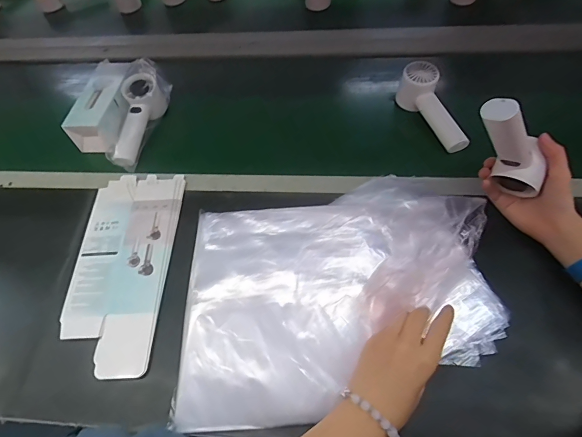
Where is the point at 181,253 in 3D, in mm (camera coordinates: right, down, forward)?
(-144, 46, 479)

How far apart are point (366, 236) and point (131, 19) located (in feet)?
2.652

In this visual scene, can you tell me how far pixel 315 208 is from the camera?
0.488m

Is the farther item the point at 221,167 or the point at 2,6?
the point at 2,6

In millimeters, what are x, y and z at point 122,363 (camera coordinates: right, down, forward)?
(-191, 164, 413)

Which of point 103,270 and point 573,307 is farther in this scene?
point 103,270

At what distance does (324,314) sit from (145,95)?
451mm

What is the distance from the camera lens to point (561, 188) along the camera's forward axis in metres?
0.422

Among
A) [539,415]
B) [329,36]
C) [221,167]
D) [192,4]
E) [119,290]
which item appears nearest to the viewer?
[539,415]

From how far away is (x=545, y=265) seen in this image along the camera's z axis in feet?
1.415

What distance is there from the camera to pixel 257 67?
685mm

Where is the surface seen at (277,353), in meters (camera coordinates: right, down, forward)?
(-0.014, 0.144, 0.389)

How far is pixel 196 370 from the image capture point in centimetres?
39.2

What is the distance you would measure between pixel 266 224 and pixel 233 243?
50 mm

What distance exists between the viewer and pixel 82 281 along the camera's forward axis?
0.463 m

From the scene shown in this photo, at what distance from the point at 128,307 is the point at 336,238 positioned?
26.8 cm

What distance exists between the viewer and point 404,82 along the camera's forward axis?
568 millimetres

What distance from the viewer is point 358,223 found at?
0.459 meters

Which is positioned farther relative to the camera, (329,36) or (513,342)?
(329,36)

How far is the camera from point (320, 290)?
412mm

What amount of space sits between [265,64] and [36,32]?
2.345 feet

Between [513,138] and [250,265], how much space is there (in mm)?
315

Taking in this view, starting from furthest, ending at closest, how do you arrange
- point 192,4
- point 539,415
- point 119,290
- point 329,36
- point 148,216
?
1. point 192,4
2. point 329,36
3. point 148,216
4. point 119,290
5. point 539,415
